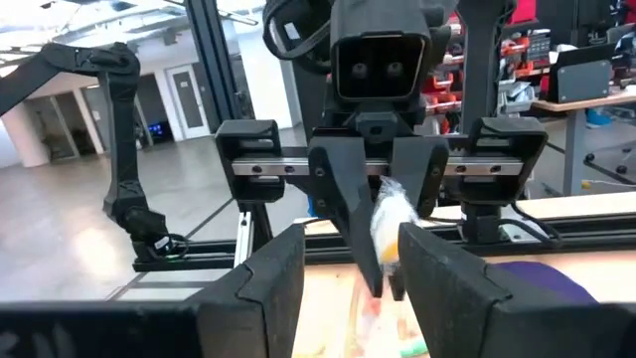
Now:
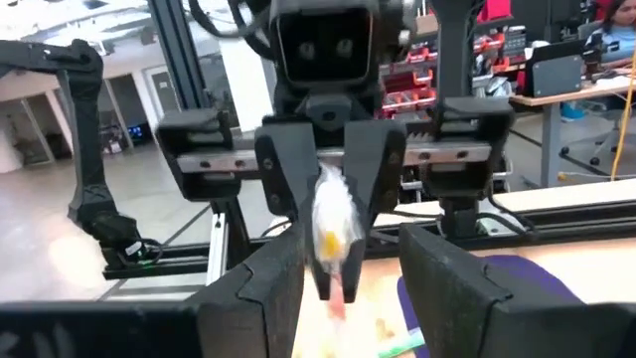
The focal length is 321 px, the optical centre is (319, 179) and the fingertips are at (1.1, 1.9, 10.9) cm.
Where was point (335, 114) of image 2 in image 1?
[381, 129]
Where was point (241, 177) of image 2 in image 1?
[285, 180]
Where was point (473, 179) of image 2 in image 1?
[505, 191]
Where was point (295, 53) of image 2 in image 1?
[349, 72]
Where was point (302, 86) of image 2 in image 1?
[351, 101]
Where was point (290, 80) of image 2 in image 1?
[341, 95]
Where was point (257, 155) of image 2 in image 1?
[310, 164]
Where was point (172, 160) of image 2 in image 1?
[228, 164]
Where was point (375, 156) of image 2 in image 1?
[419, 169]
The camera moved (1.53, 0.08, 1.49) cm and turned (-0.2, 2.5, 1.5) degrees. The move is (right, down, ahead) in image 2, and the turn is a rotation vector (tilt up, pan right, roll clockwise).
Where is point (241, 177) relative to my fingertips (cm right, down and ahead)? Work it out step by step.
Match in image 1: (285, 180)
Lens distortion: small
Corrected for the turn = (285, 180) rotated by (0.2, -2.5, -1.5) degrees = (271, 180)
Parallax in x = 271 − 241 = 30 px
Pixels from centre = 271 − 319 = -48 px
Depth = (focal length × move right − pixels from centre × move ahead) / parallax = (321 × 1.53 − (-48) × 1.49) / 30 = (491.13 − (-71.52)) / 30 = 562.65 / 30 = 18.8 cm
Right of the camera = (x − centre x) × depth / focal length = (241 − 319) × 18.8 / 321 = -4.6 cm
Down from the camera = (y − centre y) × depth / focal length = (177 − 179) × 18.8 / 321 = -0.1 cm
Offset = (right, down, depth) − fingertips = (-4.6, -0.1, 18.8) − (1.1, 1.9, 10.9) = (-5.7, -2.0, 7.9) cm
Between the fingers? no
